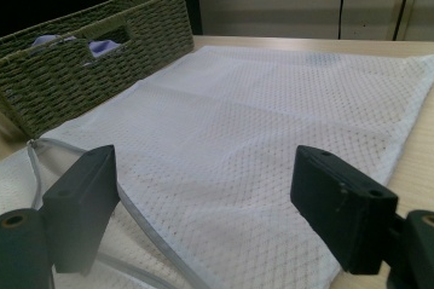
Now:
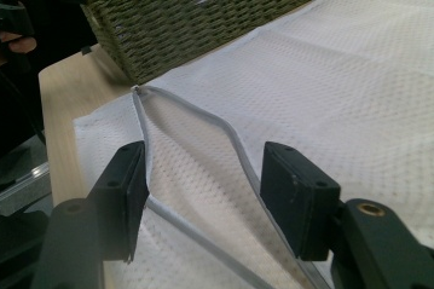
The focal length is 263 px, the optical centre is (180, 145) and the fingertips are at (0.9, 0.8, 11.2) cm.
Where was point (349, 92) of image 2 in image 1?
[200, 122]
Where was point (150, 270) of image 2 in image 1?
out of view
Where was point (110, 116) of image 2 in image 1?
[6, 171]
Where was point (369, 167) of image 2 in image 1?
[208, 171]
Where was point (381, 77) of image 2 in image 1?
[218, 109]
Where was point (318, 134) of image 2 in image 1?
[180, 155]
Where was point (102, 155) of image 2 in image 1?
out of view
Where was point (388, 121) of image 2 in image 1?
[223, 138]
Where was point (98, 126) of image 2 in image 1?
out of view
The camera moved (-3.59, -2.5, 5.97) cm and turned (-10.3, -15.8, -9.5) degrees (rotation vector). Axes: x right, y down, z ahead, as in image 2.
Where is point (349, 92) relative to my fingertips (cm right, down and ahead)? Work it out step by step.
Same point in image 1: (200, 122)
Lens distortion: small
With the camera's turn undone = (200, 122) rotated by (10.3, 15.8, 9.5) degrees = (287, 80)
Shift in x = 287 - 349 = -62 px
Pixels from centre = 287 - 180 = 107 px
Depth = (focal length * move right - pixels from centre * move ahead) / shift = (263 * (-3.59) - 107 * 5.97) / (-62) = (-944.17 - 638.79) / (-62) = -1582.96 / (-62) = 25.5 cm
Right of the camera ~ 16.6 cm
Down from the camera ~ -5.2 cm
From the fingertips = (right, down, depth) - fingertips = (16.6, -5.2, 25.5) - (0.9, 0.8, 11.2) = (15.7, -6.0, 14.3) cm
Is that point where the fingertips would close? no
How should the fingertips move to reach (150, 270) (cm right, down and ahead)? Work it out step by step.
Same point in image 1: out of view, so can't triangulate
Depth ~ 17.5 cm
Right of the camera = (x - centre x) * depth / focal length = (150 - 180) * 17.5 / 263 = -2.0 cm
Down from the camera = (y - centre y) * depth / focal length = (270 - 145) * 17.5 / 263 = 8.3 cm
From the fingertips = (right, down, depth) - fingertips = (-2.0, 8.3, 17.5) - (0.9, 0.8, 11.2) = (-2.9, 7.5, 6.3) cm
Is that point where the fingertips would close? no
